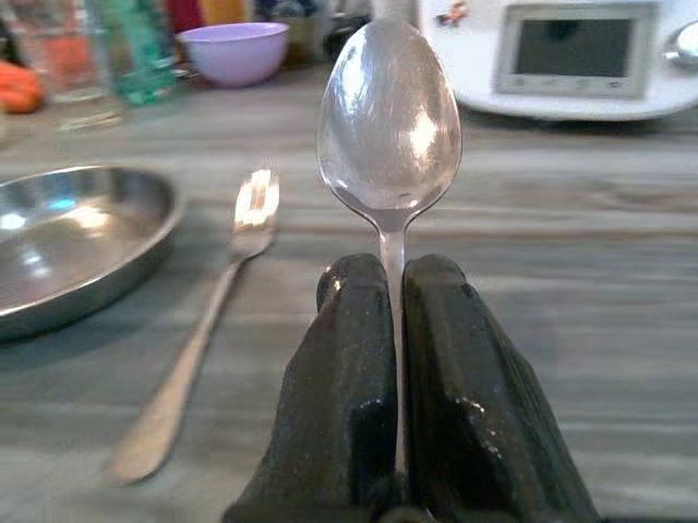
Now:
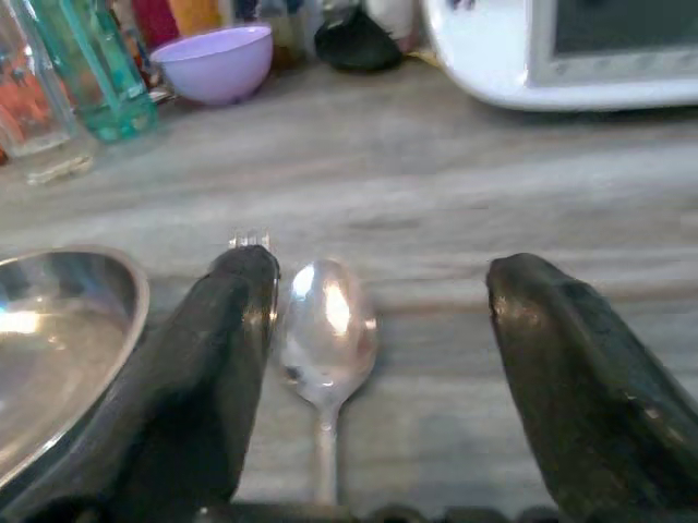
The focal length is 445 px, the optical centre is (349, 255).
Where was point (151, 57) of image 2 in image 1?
[178, 37]
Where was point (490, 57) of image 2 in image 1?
[466, 67]
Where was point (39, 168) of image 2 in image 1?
[75, 115]
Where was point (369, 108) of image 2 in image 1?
hidden
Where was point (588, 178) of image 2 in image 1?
[528, 165]
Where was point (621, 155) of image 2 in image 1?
[557, 153]
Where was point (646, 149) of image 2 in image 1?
[576, 151]
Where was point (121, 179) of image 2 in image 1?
[145, 133]
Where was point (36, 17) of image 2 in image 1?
out of view
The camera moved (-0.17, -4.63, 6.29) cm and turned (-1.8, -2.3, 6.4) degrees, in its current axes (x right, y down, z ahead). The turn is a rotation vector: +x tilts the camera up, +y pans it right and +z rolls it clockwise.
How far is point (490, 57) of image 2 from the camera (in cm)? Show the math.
Match in image 1: (466, 67)
Lens distortion: small
Corrected for the turn = (466, 67) rotated by (1.8, 2.3, -6.4) degrees = (464, 35)
Disparity in x = 464 - 490 = -26 px
Pixels from centre = 464 - 349 = 115 px
Depth = (focal length × move right - pixels from centre × move ahead) / disparity = (445 × (-0.17) - 115 × 6.29) / (-26) = (-75.65 - 723.35) / (-26) = -799 / (-26) = 30.7 cm
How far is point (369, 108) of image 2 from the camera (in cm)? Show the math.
Match in image 1: hidden, so can't triangulate
Depth ≈ 41.8 cm
